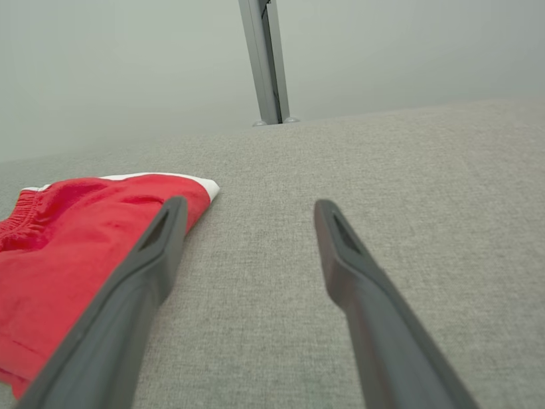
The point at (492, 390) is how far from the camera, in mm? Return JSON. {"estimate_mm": 145}
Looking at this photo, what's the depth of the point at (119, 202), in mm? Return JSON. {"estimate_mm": 217}
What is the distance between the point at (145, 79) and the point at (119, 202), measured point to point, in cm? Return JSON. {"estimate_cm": 54.3}
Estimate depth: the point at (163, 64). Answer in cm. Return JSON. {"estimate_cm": 63.9}
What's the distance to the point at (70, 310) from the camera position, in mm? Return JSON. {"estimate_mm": 159}
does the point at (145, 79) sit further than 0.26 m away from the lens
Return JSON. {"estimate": true}
